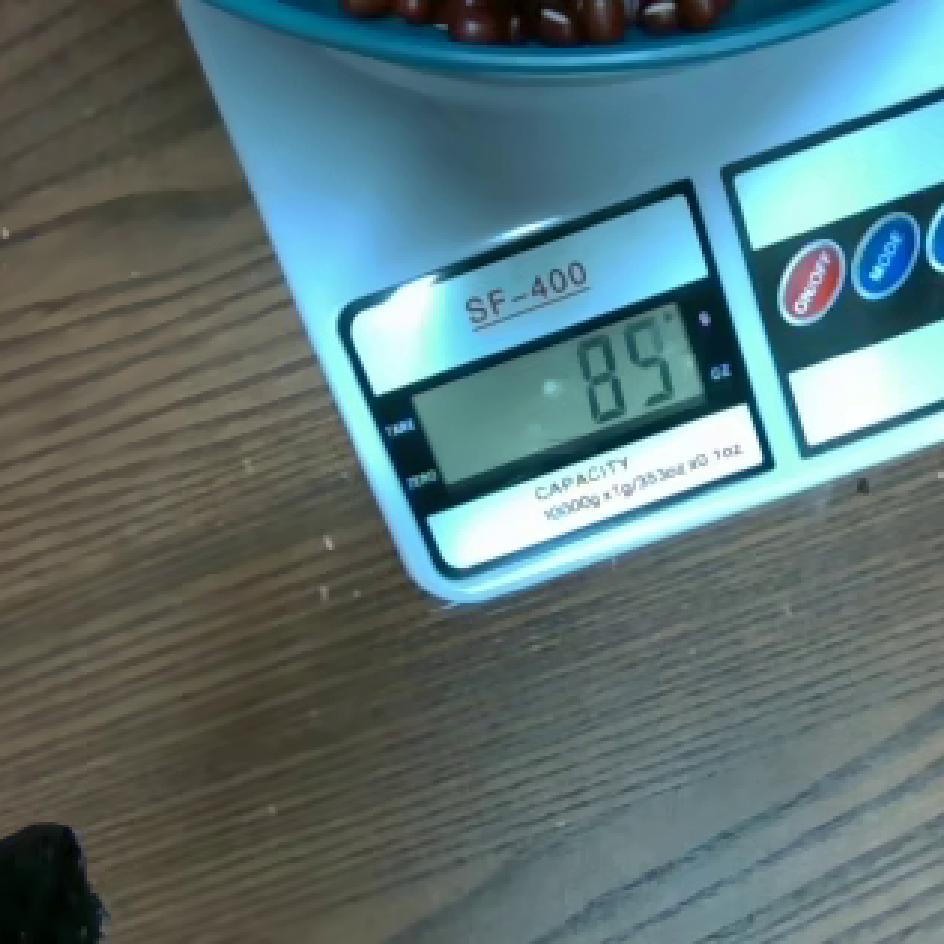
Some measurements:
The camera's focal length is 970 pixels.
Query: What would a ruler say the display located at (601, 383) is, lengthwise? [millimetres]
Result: 52
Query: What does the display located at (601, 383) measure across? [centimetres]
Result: 1.8
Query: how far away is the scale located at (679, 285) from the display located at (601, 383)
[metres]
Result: 0.023
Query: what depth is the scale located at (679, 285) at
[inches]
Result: 7.0
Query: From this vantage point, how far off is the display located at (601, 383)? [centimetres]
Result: 18.1
